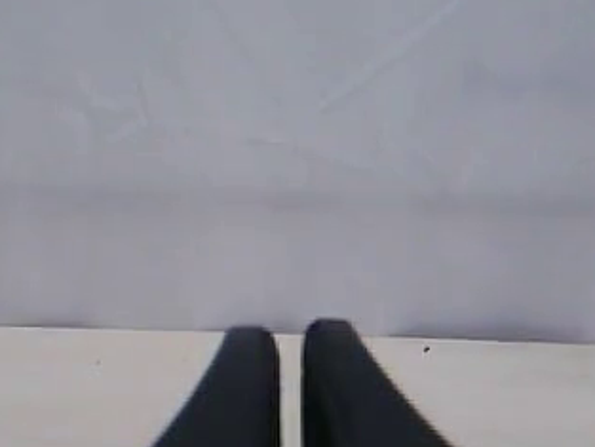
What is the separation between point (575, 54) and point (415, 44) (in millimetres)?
110

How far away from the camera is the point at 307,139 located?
670 mm

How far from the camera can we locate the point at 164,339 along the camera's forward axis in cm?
71.1

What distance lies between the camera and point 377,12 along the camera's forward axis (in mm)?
639

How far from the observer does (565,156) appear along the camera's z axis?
0.682 m

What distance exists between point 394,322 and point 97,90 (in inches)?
11.14

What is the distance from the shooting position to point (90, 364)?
671 millimetres

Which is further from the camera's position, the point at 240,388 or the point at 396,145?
the point at 396,145

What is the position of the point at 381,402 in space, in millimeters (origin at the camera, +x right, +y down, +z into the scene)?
(9, 18, 99)

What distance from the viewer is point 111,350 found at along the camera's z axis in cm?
69.1

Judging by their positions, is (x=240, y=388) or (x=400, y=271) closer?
(x=240, y=388)

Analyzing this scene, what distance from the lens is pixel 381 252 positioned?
0.704m

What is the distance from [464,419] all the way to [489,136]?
7.79 inches

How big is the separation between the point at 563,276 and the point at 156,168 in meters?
0.313

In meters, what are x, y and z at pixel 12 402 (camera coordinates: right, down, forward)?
(-0.188, 0.118, 0.619)

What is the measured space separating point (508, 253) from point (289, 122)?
0.630 ft

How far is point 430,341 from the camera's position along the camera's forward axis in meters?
0.726

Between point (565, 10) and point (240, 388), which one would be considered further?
point (565, 10)

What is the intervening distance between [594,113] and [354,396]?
2.013 ft

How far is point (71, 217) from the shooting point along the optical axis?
2.248ft

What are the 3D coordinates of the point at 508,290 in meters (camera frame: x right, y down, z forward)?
(0.158, 0.050, 0.719)
